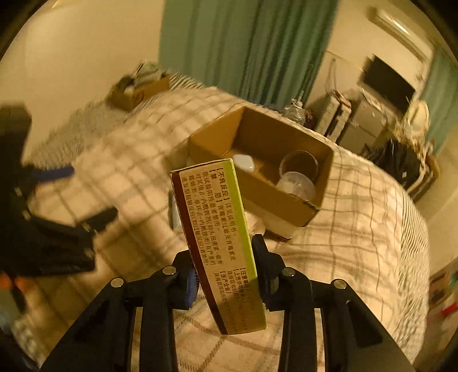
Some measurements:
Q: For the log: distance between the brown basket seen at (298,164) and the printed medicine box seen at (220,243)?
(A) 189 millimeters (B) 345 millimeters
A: (B)
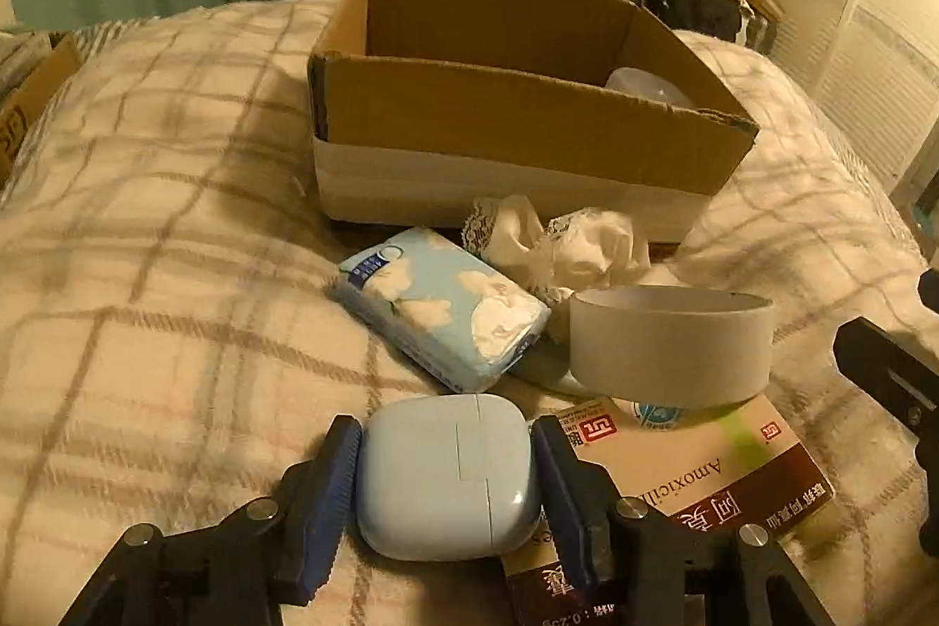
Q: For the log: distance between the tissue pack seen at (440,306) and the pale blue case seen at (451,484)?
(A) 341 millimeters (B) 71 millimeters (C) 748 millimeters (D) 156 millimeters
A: (B)
